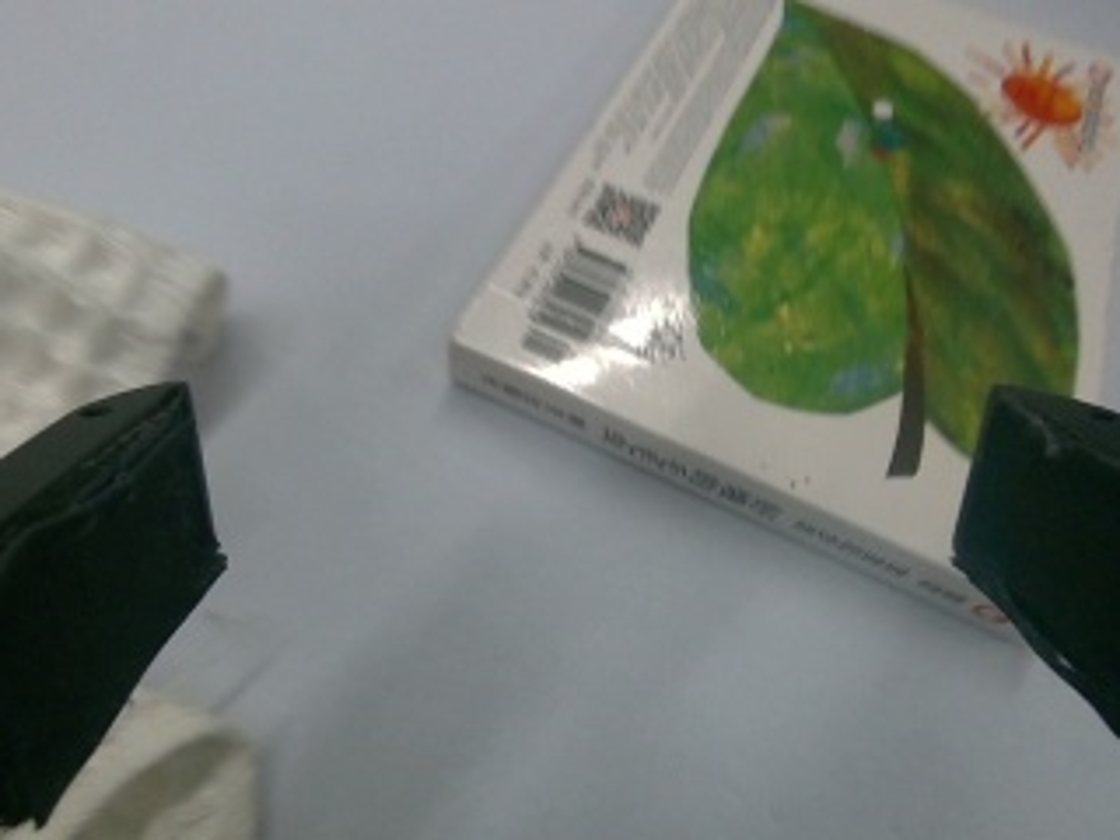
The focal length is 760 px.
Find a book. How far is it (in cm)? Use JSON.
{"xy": [806, 257], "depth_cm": 17.2}
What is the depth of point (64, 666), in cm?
6.2
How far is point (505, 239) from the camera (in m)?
0.188
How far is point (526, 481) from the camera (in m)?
0.161
